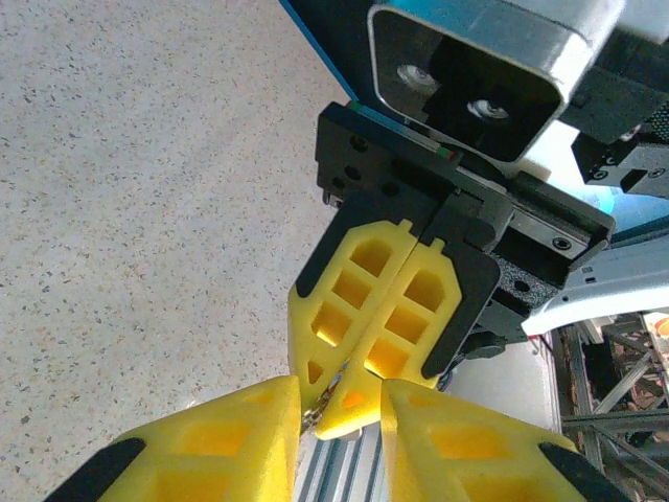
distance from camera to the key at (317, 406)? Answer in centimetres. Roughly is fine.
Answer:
12 cm.
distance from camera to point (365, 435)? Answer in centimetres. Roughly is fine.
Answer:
40 cm.
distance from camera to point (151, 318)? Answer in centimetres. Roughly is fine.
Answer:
28 cm.
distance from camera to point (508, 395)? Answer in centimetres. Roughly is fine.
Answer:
69 cm.
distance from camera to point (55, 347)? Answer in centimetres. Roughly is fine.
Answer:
23 cm.
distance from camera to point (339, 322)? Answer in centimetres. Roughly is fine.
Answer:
12 cm.
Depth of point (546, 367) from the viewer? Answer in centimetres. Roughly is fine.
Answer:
89 cm.
